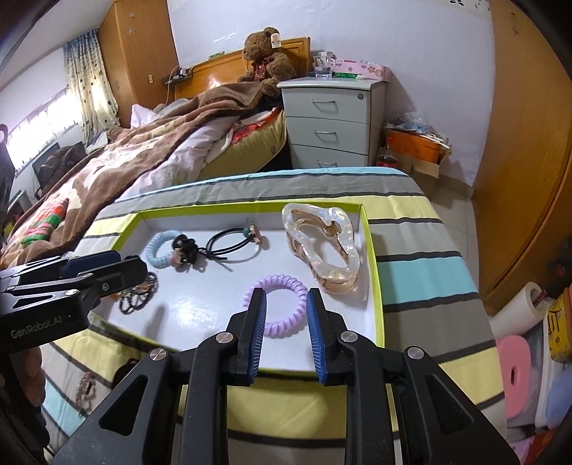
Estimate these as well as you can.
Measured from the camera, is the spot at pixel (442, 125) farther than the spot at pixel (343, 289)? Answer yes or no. Yes
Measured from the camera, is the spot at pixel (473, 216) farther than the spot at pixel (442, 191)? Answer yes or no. No
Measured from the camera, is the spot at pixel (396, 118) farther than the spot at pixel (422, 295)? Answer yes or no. Yes
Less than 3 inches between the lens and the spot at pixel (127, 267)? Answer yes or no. No
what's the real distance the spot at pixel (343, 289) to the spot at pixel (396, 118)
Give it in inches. About 46.6 inches
